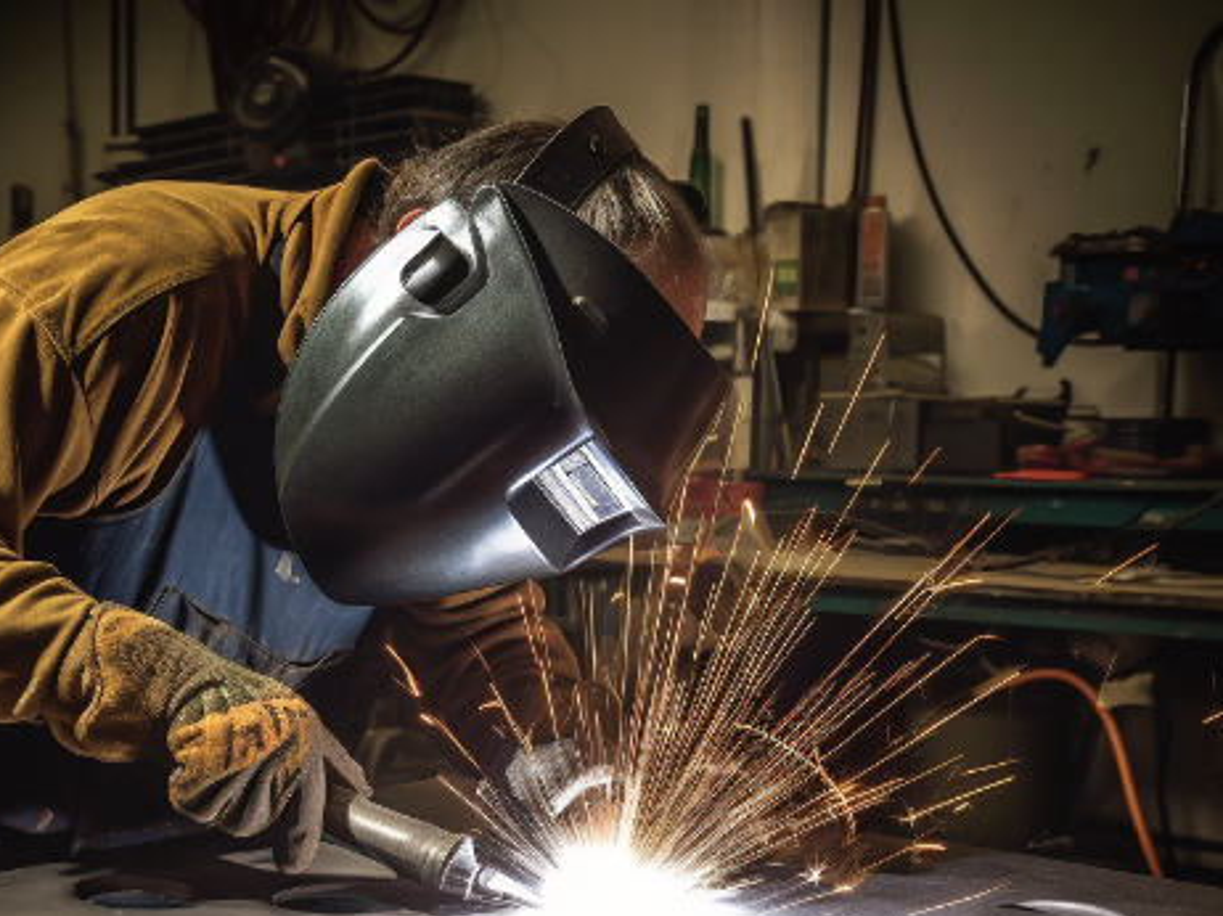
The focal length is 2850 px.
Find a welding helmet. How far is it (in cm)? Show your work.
Location: (488, 395)
Edges: (318, 581), (631, 141)
Apparent size = sqrt((631 - 318)^2 + (581 - 141)^2) = 540 px
True size ≈ 37.6 cm
Distance = focal length * true size / apparent size = 2850 * 37.6 / 540 = 198.4 cm
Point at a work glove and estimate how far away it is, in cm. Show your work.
Location: (244, 750)
Edges: (154, 636), (321, 835)
Apparent size = sqrt((321 - 154)^2 + (835 - 636)^2) = 260 px
True size ≈ 18.9 cm
Distance = focal length * true size / apparent size = 2850 * 18.9 / 260 = 207.2 cm
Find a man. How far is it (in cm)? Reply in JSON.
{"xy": [170, 652], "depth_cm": 207.5}
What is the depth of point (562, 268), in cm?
191.4
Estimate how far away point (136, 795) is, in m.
2.372
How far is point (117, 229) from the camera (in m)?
2.166
